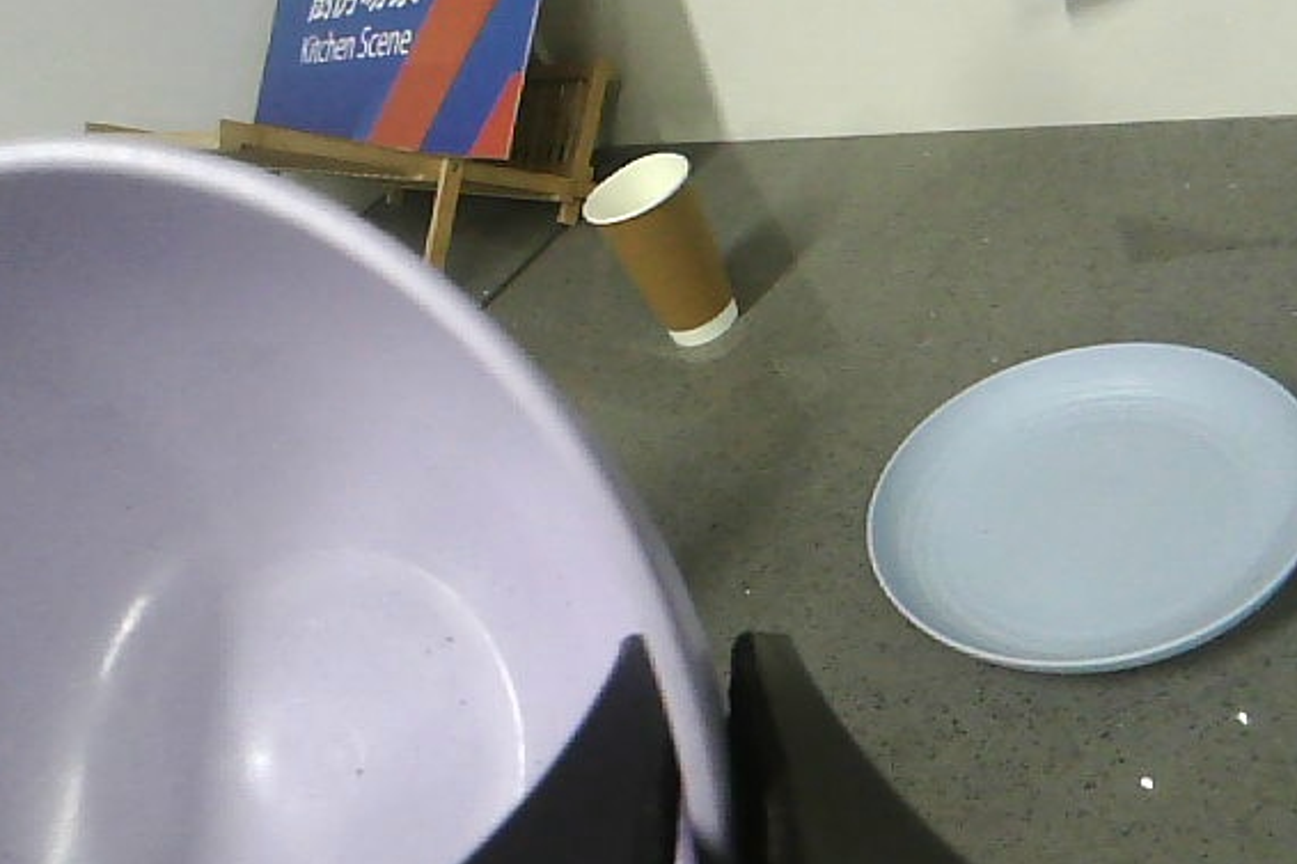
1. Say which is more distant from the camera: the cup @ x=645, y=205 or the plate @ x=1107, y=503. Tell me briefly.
The cup lies farther out.
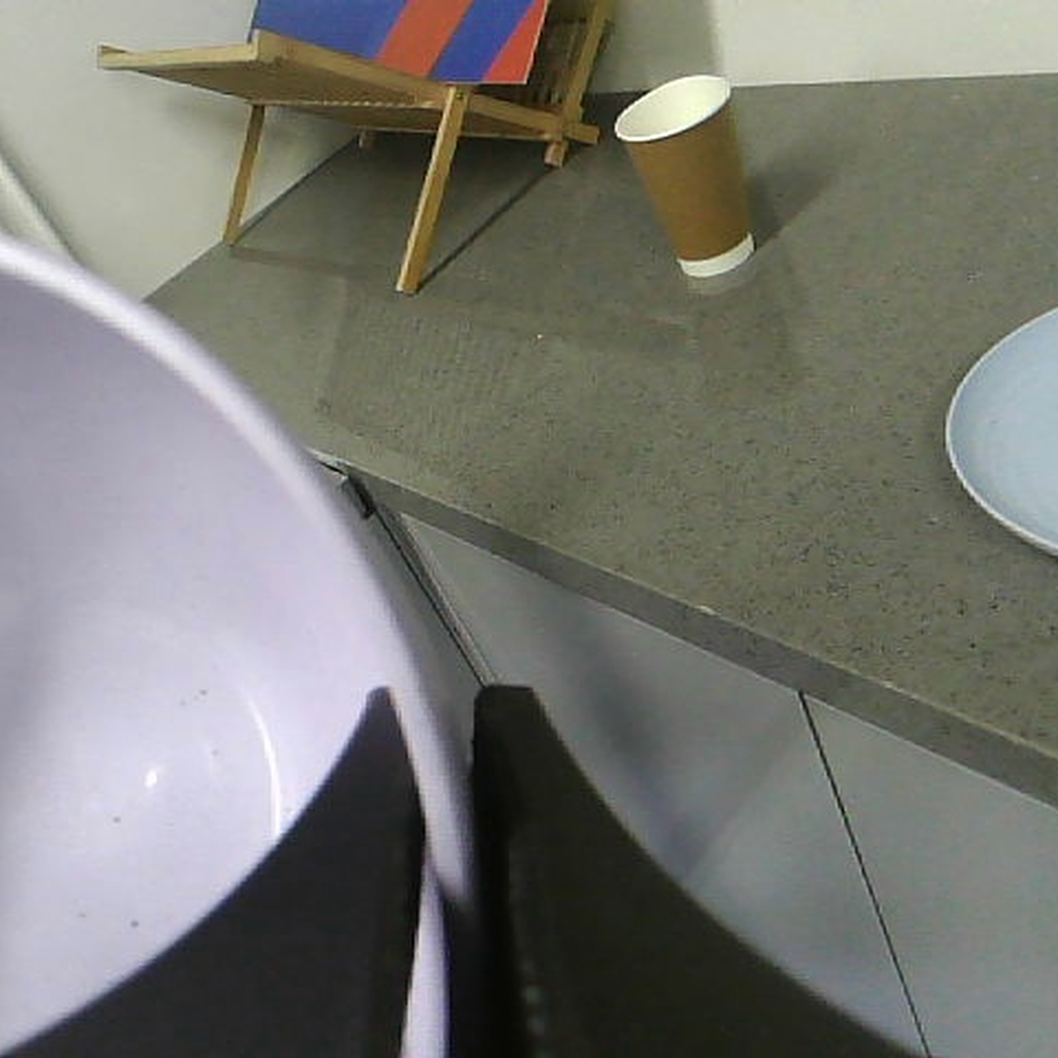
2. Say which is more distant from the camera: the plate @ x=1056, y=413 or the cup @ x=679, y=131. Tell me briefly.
The cup lies farther out.
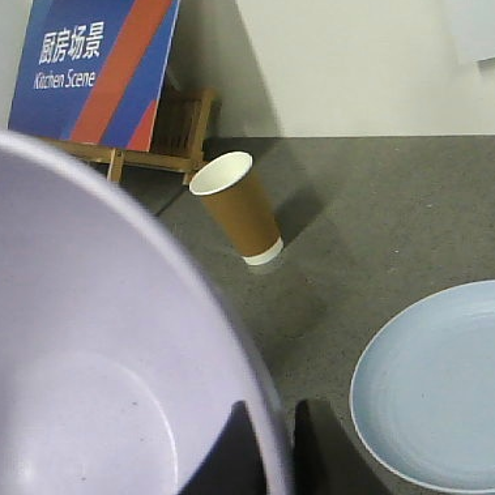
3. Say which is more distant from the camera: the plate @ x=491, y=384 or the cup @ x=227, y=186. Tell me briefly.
The cup lies farther out.
